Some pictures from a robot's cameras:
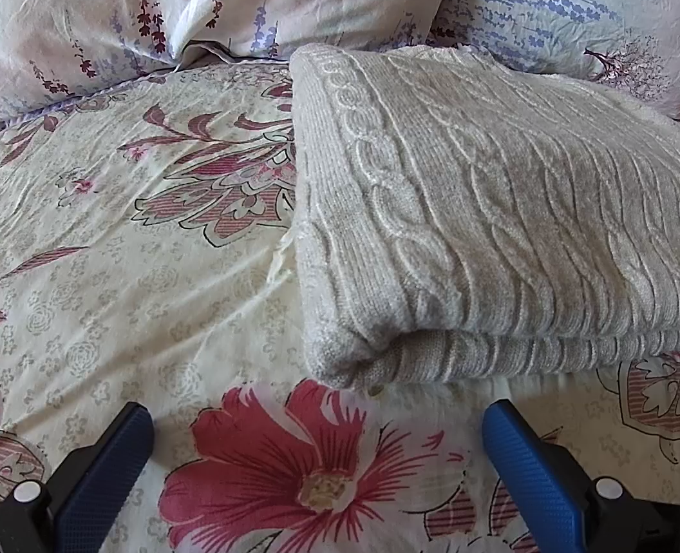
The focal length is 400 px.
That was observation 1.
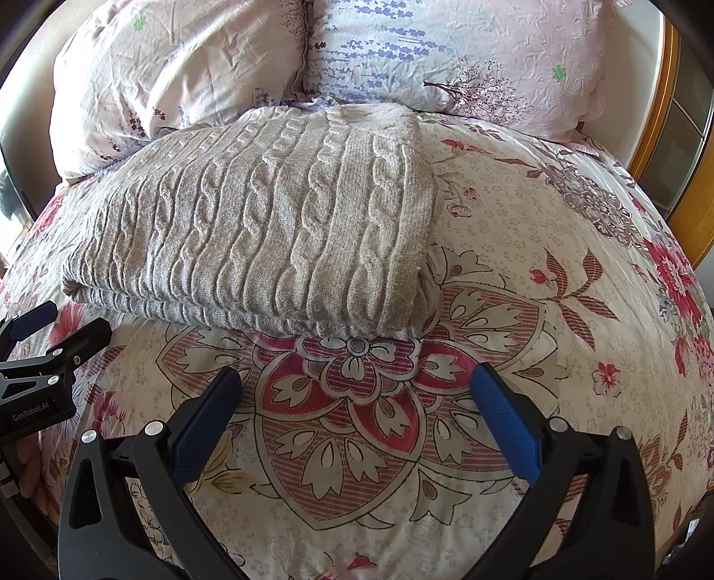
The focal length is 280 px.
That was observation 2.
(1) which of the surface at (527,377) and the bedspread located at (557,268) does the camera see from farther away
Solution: bedspread located at (557,268)
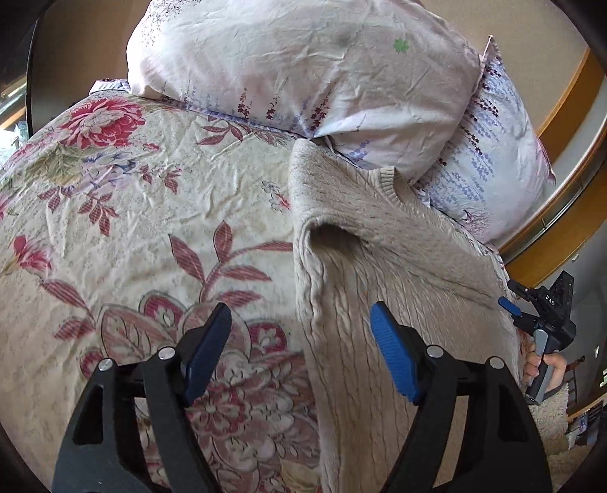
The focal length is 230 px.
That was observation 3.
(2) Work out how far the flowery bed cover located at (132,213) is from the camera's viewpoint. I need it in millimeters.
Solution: 137
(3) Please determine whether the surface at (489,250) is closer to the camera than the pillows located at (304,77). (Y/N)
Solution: N.
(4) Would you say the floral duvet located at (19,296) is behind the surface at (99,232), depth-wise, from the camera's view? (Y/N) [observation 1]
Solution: N.
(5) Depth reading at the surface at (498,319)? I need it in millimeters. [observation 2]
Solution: 125
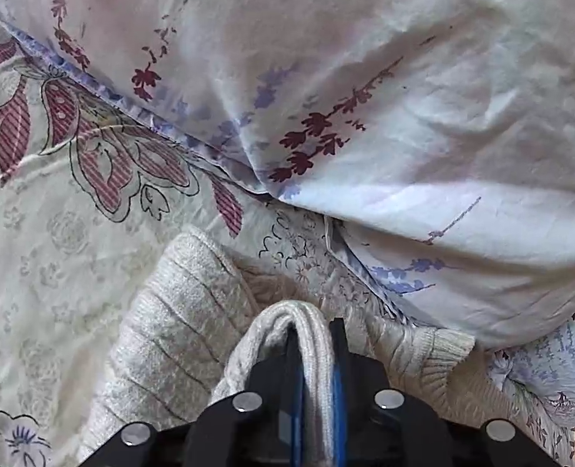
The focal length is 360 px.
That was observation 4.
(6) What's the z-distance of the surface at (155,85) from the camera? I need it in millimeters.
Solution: 111
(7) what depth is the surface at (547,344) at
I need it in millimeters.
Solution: 244
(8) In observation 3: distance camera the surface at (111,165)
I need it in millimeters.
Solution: 150
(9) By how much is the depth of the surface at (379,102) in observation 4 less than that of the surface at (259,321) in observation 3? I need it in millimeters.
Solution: 35
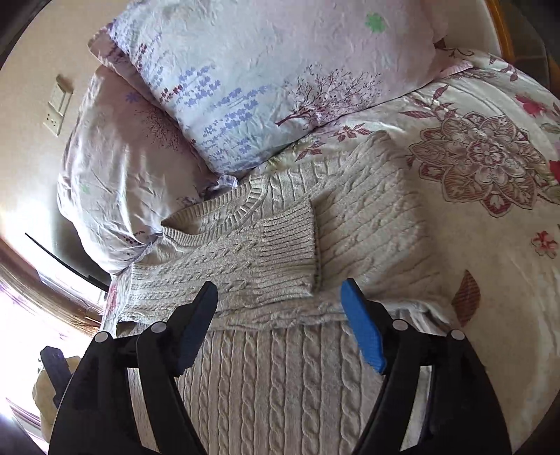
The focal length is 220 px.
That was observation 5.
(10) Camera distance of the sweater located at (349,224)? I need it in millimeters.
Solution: 159
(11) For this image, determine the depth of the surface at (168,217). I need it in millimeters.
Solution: 331
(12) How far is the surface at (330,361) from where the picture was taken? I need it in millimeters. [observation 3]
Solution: 129
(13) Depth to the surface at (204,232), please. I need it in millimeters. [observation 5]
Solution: 298
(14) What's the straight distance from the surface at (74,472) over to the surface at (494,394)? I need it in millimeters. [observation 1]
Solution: 118
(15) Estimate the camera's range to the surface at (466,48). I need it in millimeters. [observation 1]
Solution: 295
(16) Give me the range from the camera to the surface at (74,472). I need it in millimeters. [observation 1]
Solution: 64
